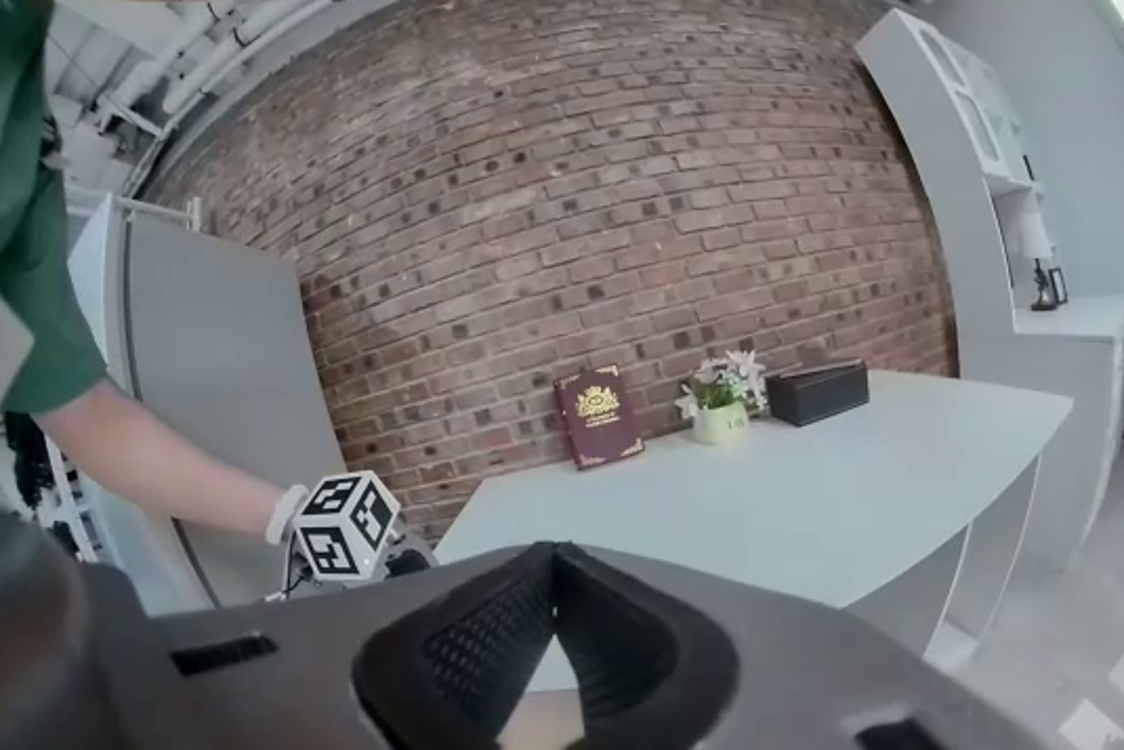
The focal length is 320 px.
The length of the dark red book is about 22.2 cm.
The breadth of the dark red book is about 15.1 cm.
Out of the flower pot and the dark red book, closest to the camera is the flower pot.
